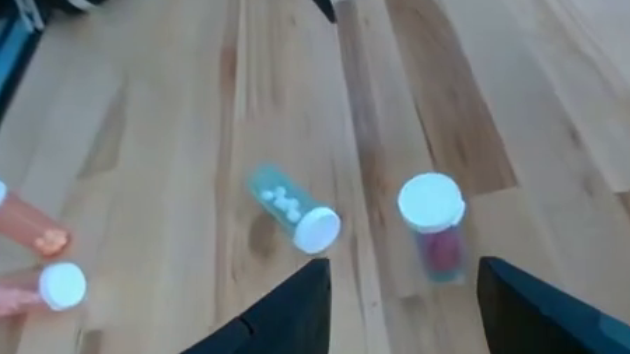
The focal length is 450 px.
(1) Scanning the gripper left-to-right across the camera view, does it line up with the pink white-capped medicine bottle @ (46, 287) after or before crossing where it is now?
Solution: before
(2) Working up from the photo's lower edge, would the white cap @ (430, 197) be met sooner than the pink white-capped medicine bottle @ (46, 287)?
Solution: no
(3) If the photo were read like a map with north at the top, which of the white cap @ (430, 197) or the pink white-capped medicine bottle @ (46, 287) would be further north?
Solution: the white cap
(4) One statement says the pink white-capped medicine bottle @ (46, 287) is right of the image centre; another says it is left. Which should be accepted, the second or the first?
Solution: the second
